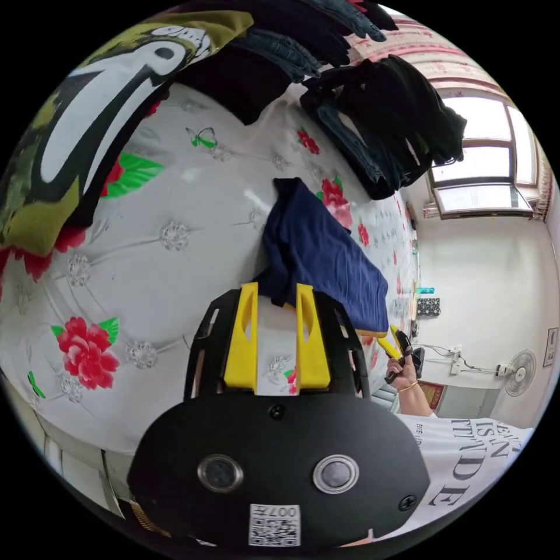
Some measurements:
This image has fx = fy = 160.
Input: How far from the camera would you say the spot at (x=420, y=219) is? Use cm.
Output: 195.6 cm
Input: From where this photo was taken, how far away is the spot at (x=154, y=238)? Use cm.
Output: 16.1 cm
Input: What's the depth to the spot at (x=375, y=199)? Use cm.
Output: 64.3 cm
